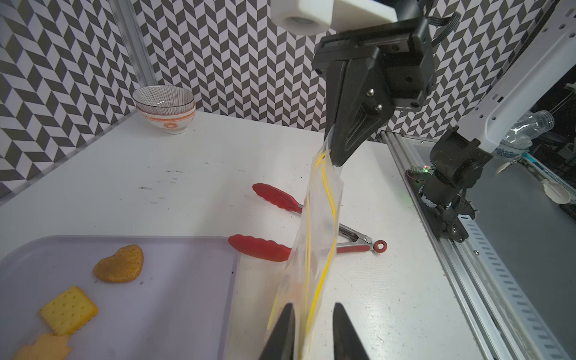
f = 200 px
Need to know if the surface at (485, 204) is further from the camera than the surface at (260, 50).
No.

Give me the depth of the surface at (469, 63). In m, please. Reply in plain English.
Close to 0.550 m.

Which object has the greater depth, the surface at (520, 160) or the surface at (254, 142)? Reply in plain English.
The surface at (520, 160) is further away.

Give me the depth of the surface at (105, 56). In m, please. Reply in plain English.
About 0.467 m.

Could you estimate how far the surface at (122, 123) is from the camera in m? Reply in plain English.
I'd estimate 0.475 m.

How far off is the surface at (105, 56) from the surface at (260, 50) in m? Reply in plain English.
The distance is about 0.360 m.

